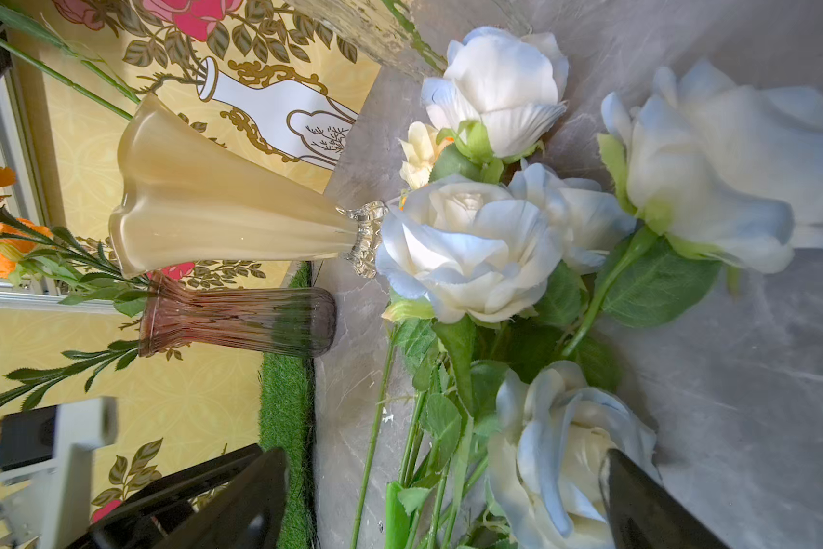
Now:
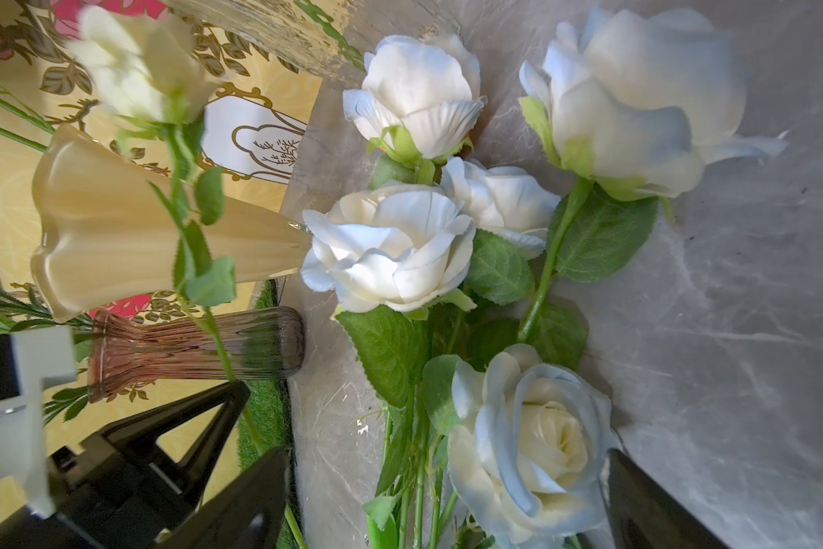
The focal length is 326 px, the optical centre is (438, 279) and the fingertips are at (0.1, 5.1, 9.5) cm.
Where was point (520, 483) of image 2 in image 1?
[559, 503]
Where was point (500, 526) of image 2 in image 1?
[533, 539]
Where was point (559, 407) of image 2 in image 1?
[604, 434]
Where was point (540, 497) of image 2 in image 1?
[573, 518]
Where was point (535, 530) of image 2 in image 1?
out of view
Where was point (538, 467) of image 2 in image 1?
[577, 490]
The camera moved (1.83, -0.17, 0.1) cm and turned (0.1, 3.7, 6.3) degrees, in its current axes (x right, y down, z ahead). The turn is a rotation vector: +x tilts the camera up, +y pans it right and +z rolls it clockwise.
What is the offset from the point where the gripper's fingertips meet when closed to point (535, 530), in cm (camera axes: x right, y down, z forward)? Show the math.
Same point in image 1: out of view, so can't triangulate
Depth by eye ≈ 12.5 cm
Right of the camera ≈ 3.7 cm
Down from the camera ≈ 9.0 cm
Offset = (right, down, depth) − fingertips = (3.7, 9.0, 12.5) − (0.1, 5.1, 9.5) = (3.6, 3.9, 3.0) cm
Between the fingers? no
